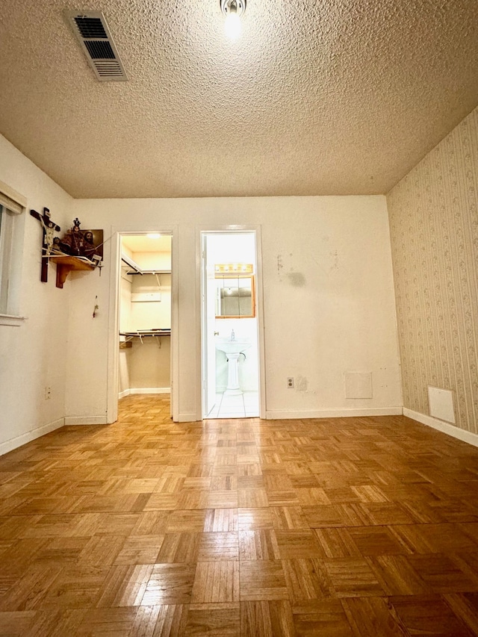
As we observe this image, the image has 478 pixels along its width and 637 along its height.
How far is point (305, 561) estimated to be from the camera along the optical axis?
100cm

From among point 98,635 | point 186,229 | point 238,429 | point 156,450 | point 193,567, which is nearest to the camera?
point 98,635

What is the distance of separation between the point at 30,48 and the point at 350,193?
293 centimetres

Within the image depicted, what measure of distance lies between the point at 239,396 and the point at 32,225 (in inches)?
126

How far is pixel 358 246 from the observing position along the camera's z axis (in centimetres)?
322

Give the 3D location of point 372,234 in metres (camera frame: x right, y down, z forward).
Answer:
(1.52, -0.96, 3.24)

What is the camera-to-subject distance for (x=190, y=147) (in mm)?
2391

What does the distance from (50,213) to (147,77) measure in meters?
1.73

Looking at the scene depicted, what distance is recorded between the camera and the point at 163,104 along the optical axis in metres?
1.94

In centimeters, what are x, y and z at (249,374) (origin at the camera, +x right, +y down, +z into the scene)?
(17, 94, 476)

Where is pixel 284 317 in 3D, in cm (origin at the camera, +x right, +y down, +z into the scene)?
(51, -2, 313)

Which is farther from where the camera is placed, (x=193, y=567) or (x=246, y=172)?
(x=246, y=172)

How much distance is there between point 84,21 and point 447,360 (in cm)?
327

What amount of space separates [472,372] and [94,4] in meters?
3.21

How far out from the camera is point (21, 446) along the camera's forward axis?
2.28m

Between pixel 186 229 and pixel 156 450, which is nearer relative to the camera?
pixel 156 450

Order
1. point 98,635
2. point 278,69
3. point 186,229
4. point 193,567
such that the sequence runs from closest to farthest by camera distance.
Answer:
1. point 98,635
2. point 193,567
3. point 278,69
4. point 186,229

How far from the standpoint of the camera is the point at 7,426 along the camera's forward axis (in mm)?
2215

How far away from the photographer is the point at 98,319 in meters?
3.07

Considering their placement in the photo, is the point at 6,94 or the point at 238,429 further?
the point at 238,429

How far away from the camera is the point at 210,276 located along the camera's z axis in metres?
3.80

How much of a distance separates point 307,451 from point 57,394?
2.46 metres

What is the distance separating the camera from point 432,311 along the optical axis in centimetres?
256
